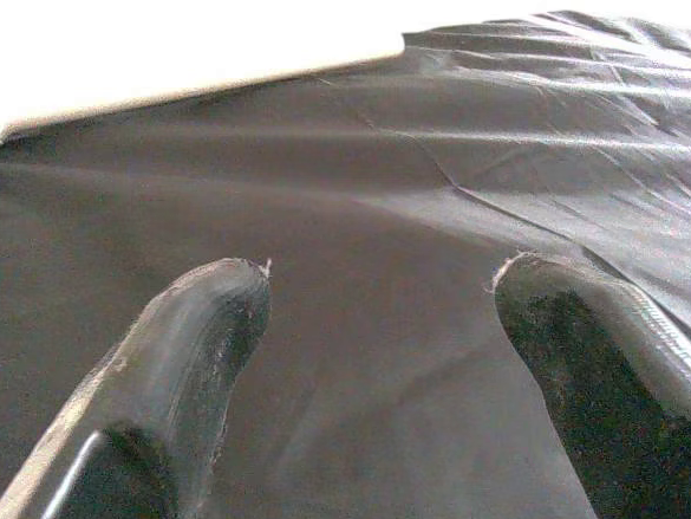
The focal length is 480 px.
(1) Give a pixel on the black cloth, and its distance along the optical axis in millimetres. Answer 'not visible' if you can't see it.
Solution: column 434, row 129, 391 millimeters
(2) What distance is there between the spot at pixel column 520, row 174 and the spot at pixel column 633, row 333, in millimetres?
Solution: 304 millimeters.
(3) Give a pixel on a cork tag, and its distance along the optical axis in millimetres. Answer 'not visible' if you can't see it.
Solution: not visible
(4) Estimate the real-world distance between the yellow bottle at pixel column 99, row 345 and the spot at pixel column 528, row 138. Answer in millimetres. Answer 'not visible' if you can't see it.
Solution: not visible
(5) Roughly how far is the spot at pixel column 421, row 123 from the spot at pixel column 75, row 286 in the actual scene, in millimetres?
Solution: 283 millimeters.
